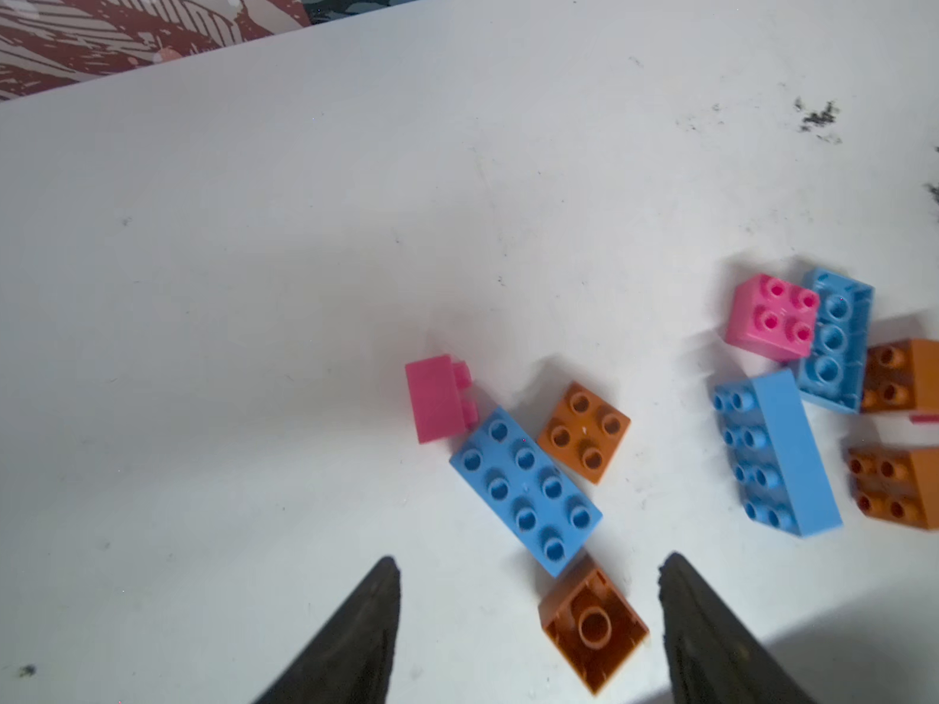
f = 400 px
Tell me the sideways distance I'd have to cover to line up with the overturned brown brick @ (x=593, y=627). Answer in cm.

2.7 cm to the right.

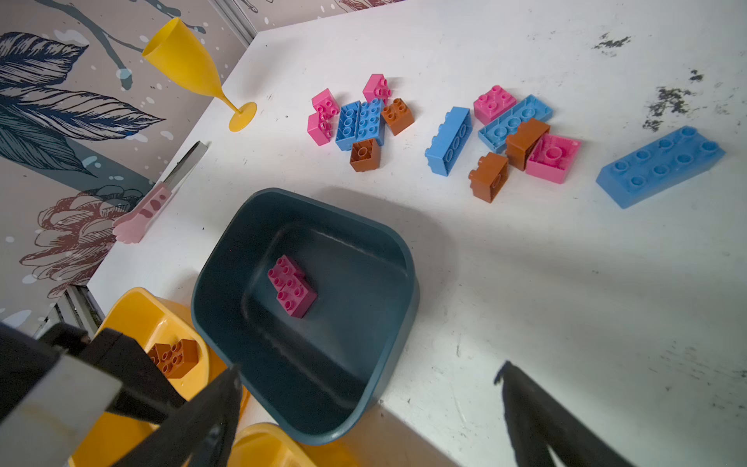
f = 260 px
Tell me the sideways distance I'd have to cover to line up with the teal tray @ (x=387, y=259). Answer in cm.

1.9 cm to the right.

